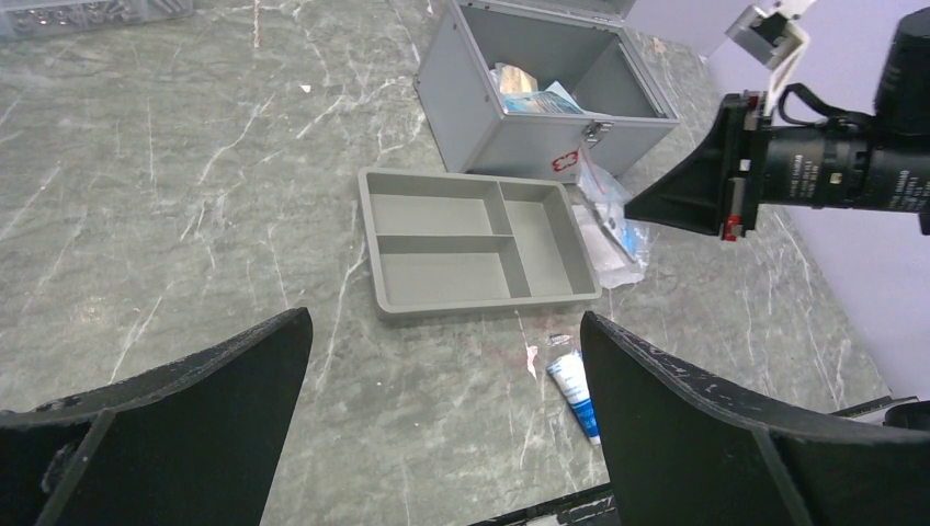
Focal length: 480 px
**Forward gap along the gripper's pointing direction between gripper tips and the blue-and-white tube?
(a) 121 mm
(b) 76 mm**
a

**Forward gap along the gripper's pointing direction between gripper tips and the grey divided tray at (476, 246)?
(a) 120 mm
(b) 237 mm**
b

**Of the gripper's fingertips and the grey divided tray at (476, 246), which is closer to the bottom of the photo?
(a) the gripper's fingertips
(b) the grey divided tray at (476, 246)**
a

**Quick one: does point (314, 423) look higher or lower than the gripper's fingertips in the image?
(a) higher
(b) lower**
b

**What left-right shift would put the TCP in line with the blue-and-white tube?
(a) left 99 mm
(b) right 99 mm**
b

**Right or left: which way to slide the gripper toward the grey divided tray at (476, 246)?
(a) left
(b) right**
b

